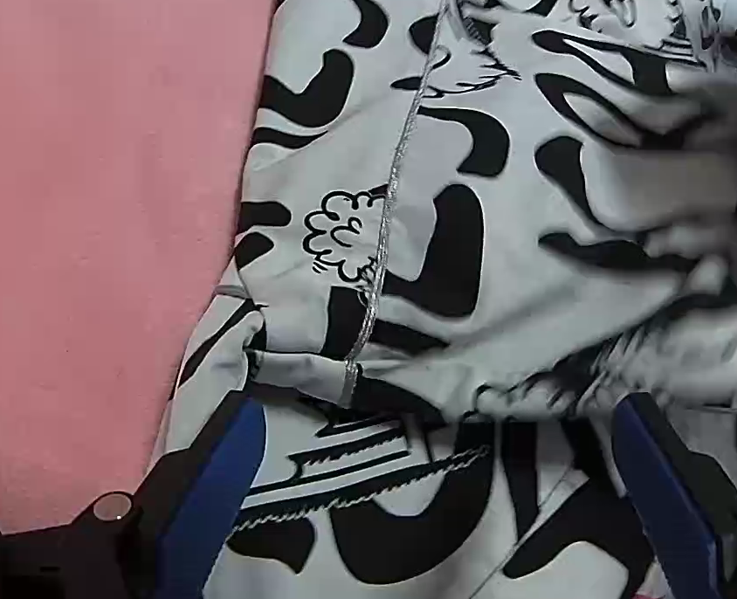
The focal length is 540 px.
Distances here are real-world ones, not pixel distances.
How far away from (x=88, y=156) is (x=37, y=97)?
0.139 feet

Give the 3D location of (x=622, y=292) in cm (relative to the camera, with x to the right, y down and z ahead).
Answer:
(8.2, -0.1, 16.2)

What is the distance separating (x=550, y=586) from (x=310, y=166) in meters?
0.162

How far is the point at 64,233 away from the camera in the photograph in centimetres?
16.2

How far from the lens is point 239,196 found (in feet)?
0.610

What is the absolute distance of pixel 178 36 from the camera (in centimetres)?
20.7

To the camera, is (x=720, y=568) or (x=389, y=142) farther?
(x=389, y=142)

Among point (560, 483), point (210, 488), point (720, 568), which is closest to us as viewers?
point (720, 568)

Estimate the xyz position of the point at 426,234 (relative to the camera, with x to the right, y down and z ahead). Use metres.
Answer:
(0.018, -0.020, 0.167)

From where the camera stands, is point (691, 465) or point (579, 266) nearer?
point (691, 465)

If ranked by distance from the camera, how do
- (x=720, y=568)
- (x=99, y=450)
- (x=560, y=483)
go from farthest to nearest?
(x=560, y=483)
(x=99, y=450)
(x=720, y=568)

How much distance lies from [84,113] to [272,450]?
0.145 meters

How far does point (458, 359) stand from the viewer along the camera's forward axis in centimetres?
15.4

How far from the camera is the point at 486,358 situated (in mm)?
155

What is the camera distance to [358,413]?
16.0 centimetres

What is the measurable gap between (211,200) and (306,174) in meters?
0.036

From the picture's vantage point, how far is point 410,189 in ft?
0.578

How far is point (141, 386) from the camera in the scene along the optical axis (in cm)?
15.3

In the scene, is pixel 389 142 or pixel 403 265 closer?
pixel 403 265

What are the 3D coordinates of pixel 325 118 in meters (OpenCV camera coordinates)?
(-0.018, -0.069, 0.198)

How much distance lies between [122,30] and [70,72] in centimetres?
3.2

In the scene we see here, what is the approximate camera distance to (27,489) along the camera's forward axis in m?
0.129
